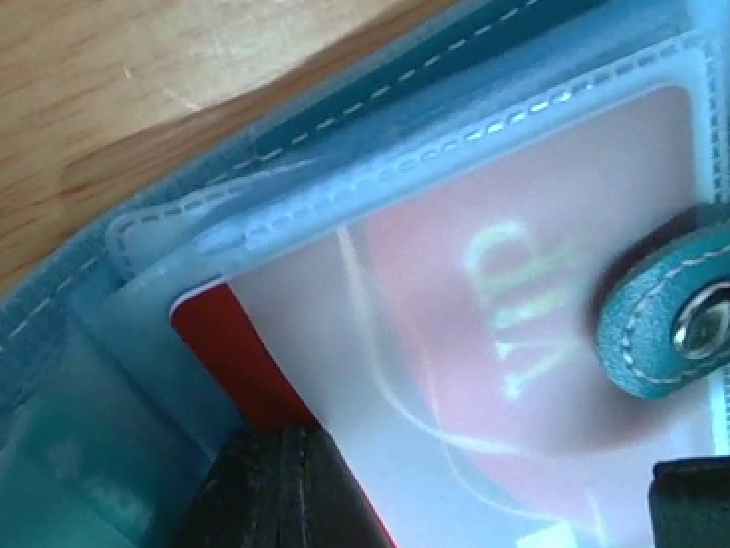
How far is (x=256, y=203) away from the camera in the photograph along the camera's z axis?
0.238ft

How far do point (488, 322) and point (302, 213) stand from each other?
27 mm

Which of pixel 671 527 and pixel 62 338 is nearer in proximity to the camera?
pixel 62 338

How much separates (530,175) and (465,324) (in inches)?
0.76

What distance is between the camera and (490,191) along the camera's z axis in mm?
77

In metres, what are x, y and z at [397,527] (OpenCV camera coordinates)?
(0.004, 0.034, 0.111)

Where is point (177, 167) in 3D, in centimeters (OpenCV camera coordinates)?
(-1.8, -1.0, 7.3)

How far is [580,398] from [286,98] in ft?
0.176

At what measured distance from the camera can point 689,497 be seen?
0.310 ft

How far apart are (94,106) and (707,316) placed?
0.070 meters

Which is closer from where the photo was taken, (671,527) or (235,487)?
(235,487)

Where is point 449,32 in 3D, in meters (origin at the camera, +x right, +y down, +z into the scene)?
(0.008, -0.023, 0.075)

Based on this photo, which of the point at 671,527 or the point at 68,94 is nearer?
the point at 68,94

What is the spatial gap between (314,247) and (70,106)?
26mm

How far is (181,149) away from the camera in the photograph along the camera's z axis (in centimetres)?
7.2

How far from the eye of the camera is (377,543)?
0.069 metres

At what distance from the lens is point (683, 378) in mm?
96

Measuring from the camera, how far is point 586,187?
0.079 meters

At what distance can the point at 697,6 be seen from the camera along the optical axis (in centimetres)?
7.5

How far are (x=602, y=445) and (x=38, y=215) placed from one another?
0.078m

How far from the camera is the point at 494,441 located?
0.337 feet
